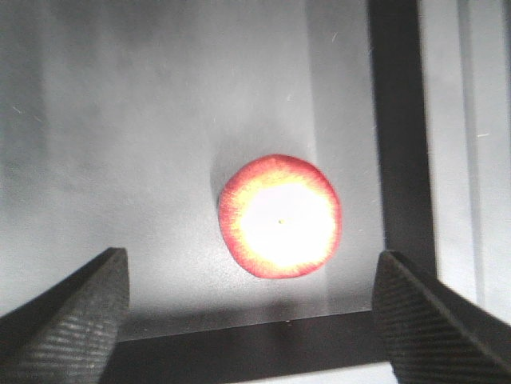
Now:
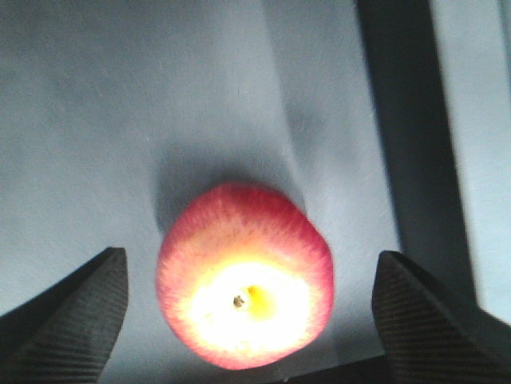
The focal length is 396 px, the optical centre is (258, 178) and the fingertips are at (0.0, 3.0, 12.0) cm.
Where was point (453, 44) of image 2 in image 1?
[433, 78]
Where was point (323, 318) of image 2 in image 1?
[334, 245]
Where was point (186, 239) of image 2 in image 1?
[250, 178]
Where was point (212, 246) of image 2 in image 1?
[269, 183]
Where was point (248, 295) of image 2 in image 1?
[288, 219]
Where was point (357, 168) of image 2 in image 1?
[360, 164]
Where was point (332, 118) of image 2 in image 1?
[346, 126]
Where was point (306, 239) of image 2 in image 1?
[329, 189]
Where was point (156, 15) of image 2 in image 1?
[235, 37]
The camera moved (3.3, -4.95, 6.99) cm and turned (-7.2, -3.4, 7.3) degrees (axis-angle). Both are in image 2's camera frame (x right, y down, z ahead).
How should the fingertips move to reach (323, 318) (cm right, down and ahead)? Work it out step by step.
Same point in image 1: (334, 245)
Lens distortion: small
Corrected for the turn = (334, 245) rotated by (7.2, 3.4, -7.3) degrees = (362, 184)
Shift in y = 184 − 318 = -134 px
Pixels from centre = 184 − 178 = 6 px
Depth = (focal length × move down − pixels from centre × move ahead) ÷ shift = (396 × (-4.95) − 6 × 6.99) ÷ (-134) = (-1960.2 − 41.94) ÷ (-134) = -2002.14 ÷ (-134) = 14.9 cm
Right of the camera = (x − centre x) × depth ÷ focal length = (323 − 258) × 14.9 ÷ 396 = 2.4 cm
Down from the camera = (y − centre y) × depth ÷ focal length = (318 − 178) × 14.9 ÷ 396 = 5.3 cm
Offset = (right, down, depth) − fingertips = (2.4, 5.3, 14.9) − (0.0, 3.0, 12.0) = (2.4, 2.3, 2.9) cm
Between the fingers? no
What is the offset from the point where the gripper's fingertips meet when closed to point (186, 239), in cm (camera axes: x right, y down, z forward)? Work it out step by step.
Same point in image 1: (250, 178)
Lens distortion: small
Corrected for the turn = (250, 178) rotated by (7.2, 3.4, -7.3) degrees = (270, 128)
Shift in y = 128 − 239 = -111 px
Pixels from centre = 128 − 178 = -50 px
Depth = (focal length × move down − pixels from centre × move ahead) ÷ shift = (396 × (-4.95) − (-50) × 6.99) ÷ (-111) = (-1960.2 − (-349.5)) ÷ (-111) = -1610.7 ÷ (-111) = 14.5 cm
Right of the camera = (x − centre x) × depth ÷ focal length = (186 − 258) × 14.5 ÷ 396 = -2.6 cm
Down from the camera = (y − centre y) × depth ÷ focal length = (239 − 178) × 14.5 ÷ 396 = 2.2 cm
Offset = (right, down, depth) − fingertips = (-2.6, 2.2, 14.5) − (0.0, 3.0, 12.0) = (-2.6, -0.8, 2.5) cm
Between the fingers? no
